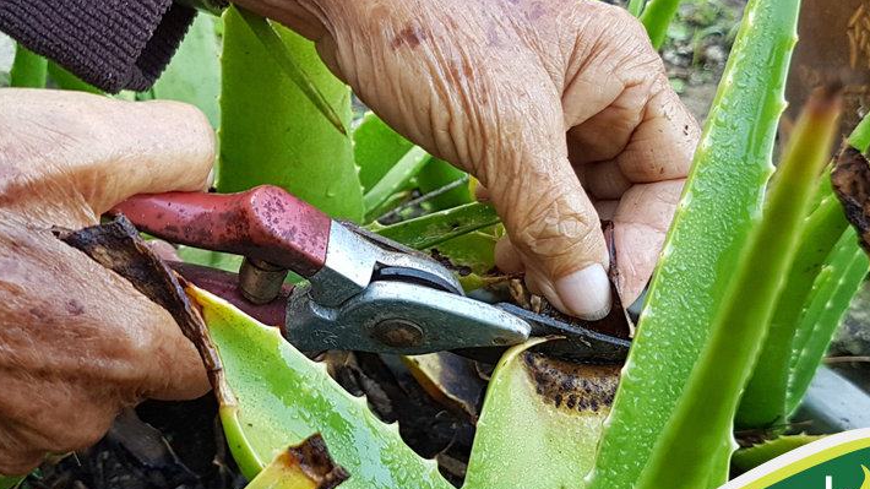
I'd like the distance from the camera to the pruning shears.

about 317 mm

